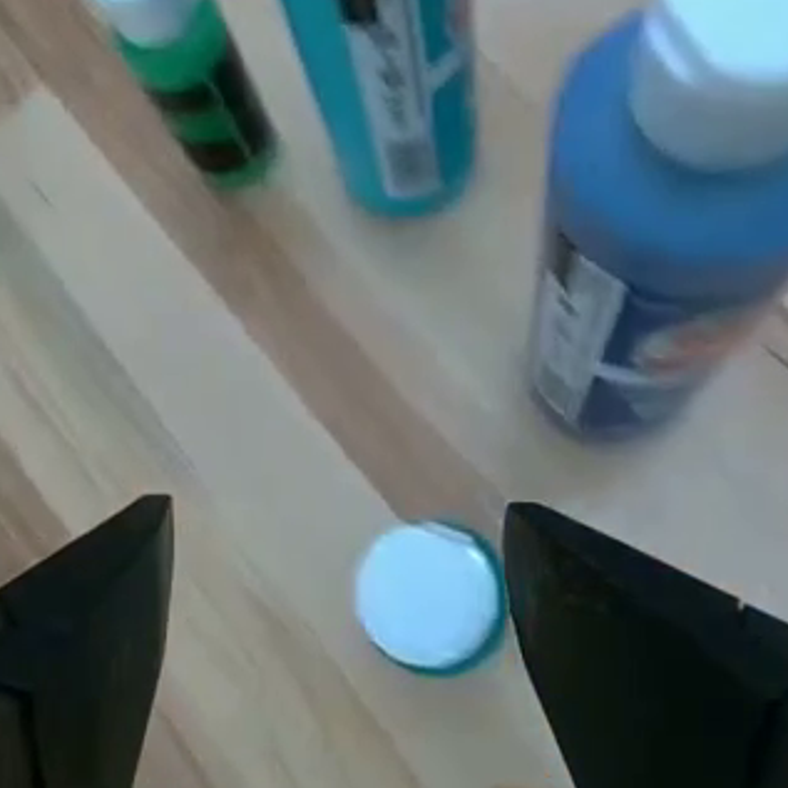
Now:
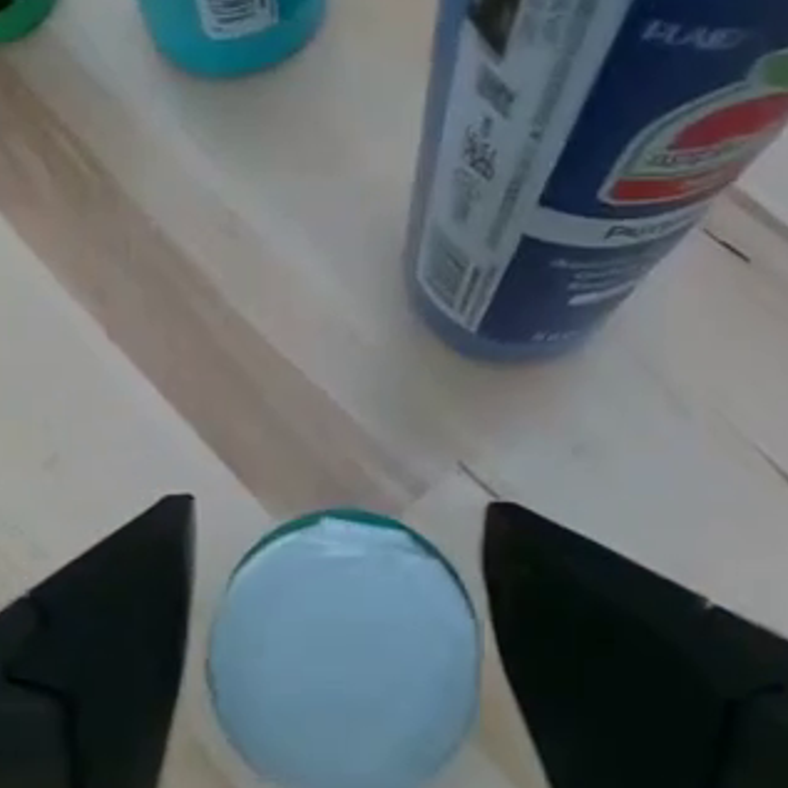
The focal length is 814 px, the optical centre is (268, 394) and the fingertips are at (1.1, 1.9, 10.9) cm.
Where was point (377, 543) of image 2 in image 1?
[455, 539]
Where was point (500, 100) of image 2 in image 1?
[570, 312]
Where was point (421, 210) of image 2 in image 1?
[534, 340]
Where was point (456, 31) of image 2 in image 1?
[545, 269]
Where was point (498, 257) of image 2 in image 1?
[580, 384]
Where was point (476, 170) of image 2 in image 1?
[561, 337]
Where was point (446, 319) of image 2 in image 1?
[552, 409]
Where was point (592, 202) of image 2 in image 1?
[631, 366]
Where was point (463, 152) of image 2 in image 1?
[554, 326]
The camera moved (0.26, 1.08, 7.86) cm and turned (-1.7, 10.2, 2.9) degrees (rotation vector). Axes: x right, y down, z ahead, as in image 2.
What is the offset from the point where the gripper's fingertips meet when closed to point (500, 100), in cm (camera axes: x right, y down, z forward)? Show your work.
In image 1: (570, 312)
Lens distortion: small
Corrected for the turn = (570, 312) rotated by (1.7, -10.2, -2.9) degrees = (410, 281)
Parallax in y = 281 − 100 = 181 px
Pixels from centre = 281 − 394 = -113 px
Depth = (focal length × move down − pixels from centre × move ahead) ÷ parallax = (814 × 1.08 − (-113) × 7.86) ÷ 181 = (879.12 − (-888.18)) ÷ 181 = 1767.3 ÷ 181 = 9.8 cm
Right of the camera = (x − centre x) × depth ÷ focal length = (500 − 268) × 9.8 ÷ 814 = 2.8 cm
Down from the camera = (y − centre y) × depth ÷ focal length = (100 − 394) × 9.8 ÷ 814 = -3.5 cm
Offset = (right, down, depth) − fingertips = (2.8, -3.5, 9.8) − (1.1, 1.9, 10.9) = (1.7, -5.4, -1.1) cm
Would closing now pinch that exact spot? no
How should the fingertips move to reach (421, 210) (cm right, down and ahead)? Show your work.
In image 1: (534, 340)
Lens distortion: small
Corrected for the turn = (534, 340) rotated by (1.7, -10.2, -2.9) degrees = (378, 309)
Parallax in y = 309 − 210 = 99 px
Pixels from centre = 309 − 394 = -85 px
Depth = (focal length × move down − pixels from centre × move ahead) ÷ parallax = (814 × 1.08 − (-85) × 7.86) ÷ 99 = (879.12 − (-668.1)) ÷ 99 = 1547.22 ÷ 99 = 15.6 cm
Right of the camera = (x − centre x) × depth ÷ focal length = (421 − 268) × 15.6 ÷ 814 = 2.9 cm
Down from the camera = (y − centre y) × depth ÷ focal length = (210 − 394) × 15.6 ÷ 814 = -3.5 cm
Offset = (right, down, depth) − fingertips = (2.9, -3.5, 15.6) − (1.1, 1.9, 10.9) = (1.8, -5.4, 4.7) cm
Would closing now pinch that exact spot? no
